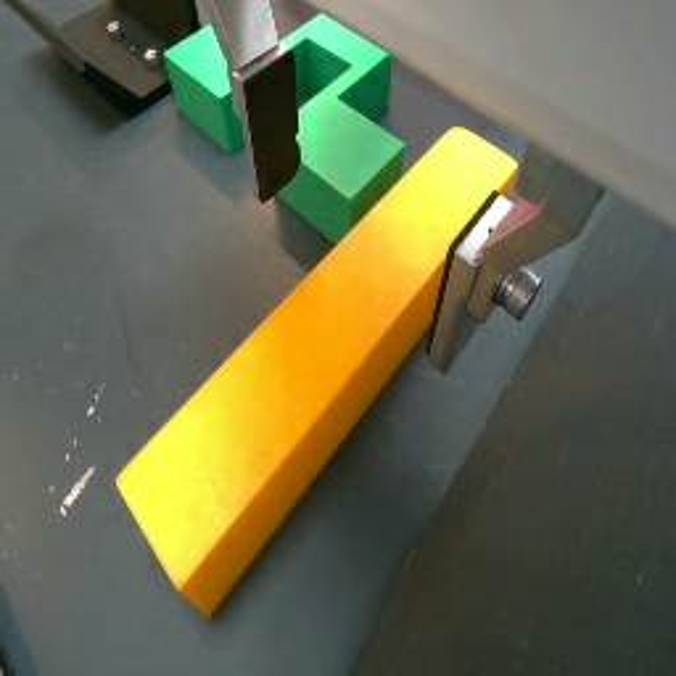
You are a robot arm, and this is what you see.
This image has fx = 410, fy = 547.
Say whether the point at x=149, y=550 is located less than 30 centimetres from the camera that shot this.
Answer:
yes
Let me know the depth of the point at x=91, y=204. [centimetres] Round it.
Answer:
25 centimetres
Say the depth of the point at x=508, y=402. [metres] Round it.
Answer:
0.17 metres
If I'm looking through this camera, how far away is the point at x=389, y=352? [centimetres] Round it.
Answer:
17 centimetres
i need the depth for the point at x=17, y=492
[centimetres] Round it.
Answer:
17 centimetres
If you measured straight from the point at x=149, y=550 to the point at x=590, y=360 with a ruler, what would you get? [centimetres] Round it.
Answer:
18 centimetres
